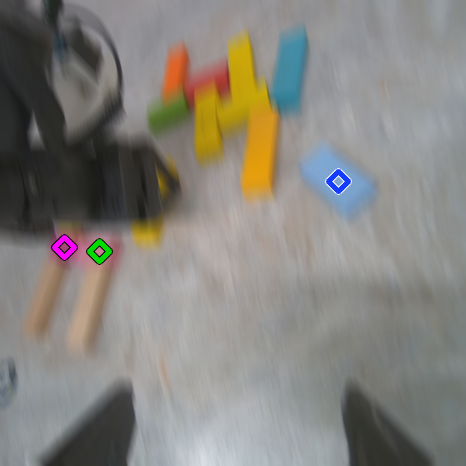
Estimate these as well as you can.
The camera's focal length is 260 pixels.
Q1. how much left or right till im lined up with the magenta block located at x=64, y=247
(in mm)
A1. 228 left

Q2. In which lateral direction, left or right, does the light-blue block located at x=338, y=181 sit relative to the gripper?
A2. right

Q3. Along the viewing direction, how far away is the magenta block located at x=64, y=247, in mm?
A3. 346

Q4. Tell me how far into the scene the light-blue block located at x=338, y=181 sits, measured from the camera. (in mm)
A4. 214

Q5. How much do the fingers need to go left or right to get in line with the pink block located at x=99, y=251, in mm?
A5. 164 left

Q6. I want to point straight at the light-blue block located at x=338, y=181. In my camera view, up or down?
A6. up

